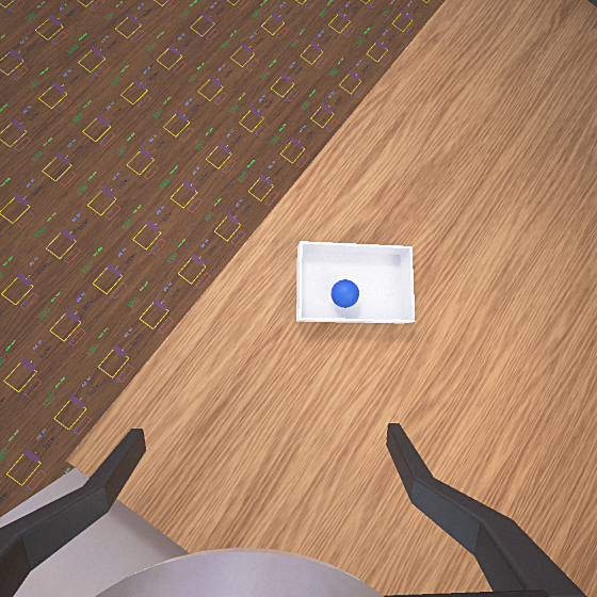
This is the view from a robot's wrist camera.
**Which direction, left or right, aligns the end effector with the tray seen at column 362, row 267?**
right

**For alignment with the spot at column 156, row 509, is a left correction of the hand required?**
yes

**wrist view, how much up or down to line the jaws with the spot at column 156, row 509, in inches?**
down 11.4 inches

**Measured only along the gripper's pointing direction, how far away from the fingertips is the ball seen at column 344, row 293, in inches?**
~12.3 inches

